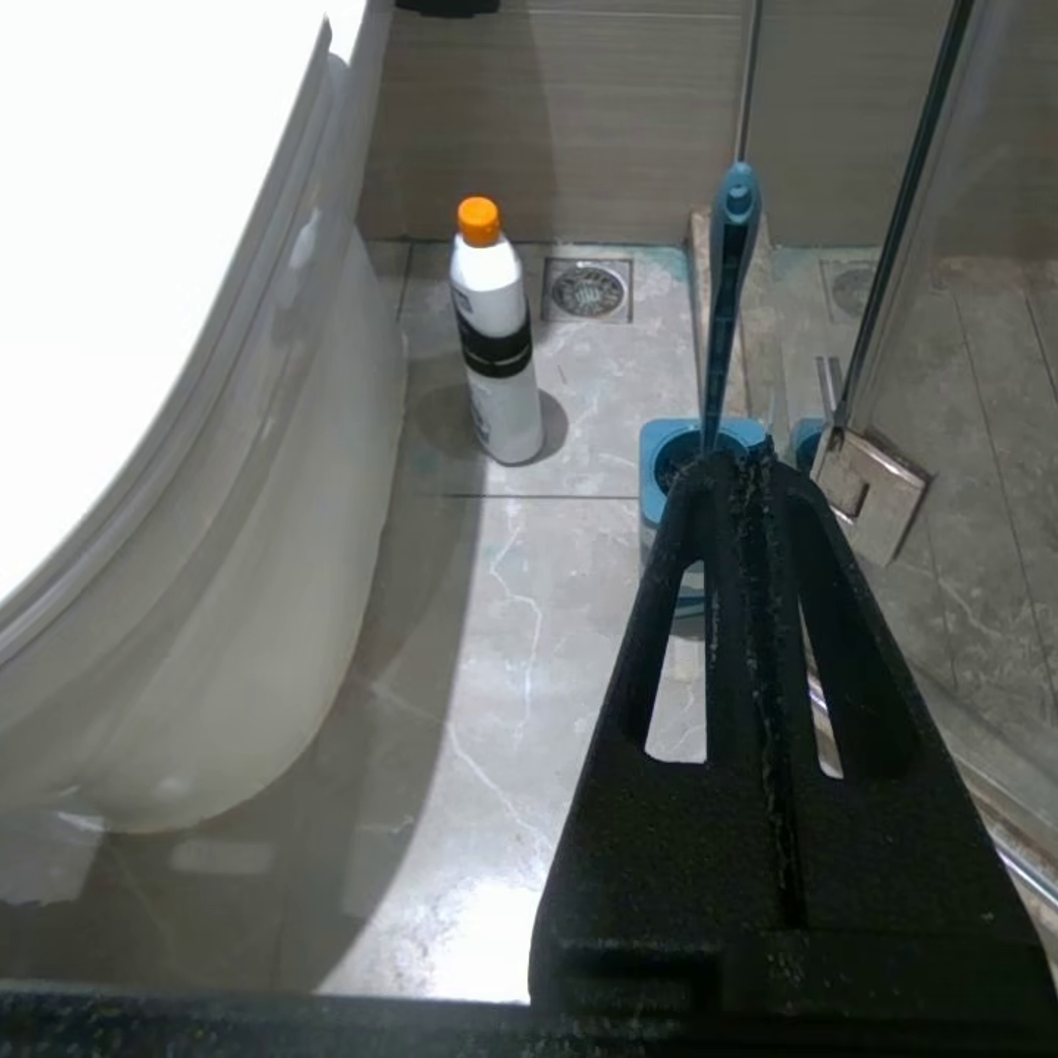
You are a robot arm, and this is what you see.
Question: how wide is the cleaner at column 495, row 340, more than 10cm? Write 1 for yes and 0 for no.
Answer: 0

